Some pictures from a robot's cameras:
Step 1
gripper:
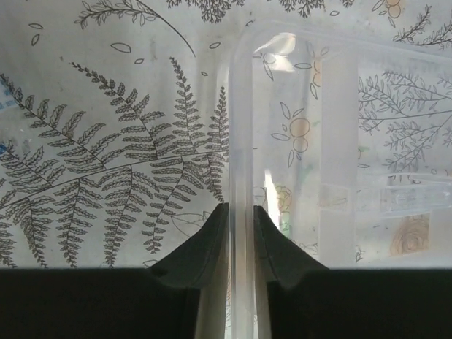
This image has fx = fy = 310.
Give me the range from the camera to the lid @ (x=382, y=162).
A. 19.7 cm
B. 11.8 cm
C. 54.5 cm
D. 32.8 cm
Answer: A.
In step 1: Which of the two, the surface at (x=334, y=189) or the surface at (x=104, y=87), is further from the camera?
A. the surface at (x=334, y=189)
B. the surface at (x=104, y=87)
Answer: A.
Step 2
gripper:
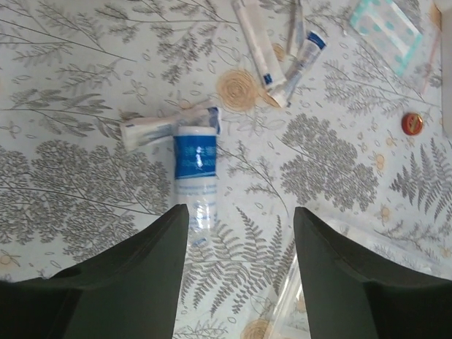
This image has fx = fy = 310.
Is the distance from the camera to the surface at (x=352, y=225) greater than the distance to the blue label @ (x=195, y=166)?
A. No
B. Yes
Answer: B.
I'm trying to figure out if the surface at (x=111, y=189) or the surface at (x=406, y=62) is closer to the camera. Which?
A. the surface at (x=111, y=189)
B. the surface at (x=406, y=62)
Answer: A.
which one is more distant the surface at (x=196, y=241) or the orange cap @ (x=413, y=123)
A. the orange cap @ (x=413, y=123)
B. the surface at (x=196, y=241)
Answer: A.
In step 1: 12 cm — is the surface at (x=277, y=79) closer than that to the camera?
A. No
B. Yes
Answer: A.
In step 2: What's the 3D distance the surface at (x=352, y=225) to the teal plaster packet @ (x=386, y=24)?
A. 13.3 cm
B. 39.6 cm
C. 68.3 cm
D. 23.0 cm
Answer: D.
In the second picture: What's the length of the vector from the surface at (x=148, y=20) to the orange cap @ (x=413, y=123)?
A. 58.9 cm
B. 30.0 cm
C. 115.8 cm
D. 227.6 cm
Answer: B.
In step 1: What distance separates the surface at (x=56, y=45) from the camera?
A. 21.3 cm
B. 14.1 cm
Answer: B.
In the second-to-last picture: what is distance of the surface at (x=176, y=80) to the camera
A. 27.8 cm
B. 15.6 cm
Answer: B.
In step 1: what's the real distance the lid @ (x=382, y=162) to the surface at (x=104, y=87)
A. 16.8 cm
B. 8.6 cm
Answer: A.
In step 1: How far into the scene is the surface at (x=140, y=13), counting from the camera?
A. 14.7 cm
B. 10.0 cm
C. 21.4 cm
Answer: A.
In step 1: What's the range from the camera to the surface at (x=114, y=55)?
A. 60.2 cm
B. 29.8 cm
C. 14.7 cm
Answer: C.
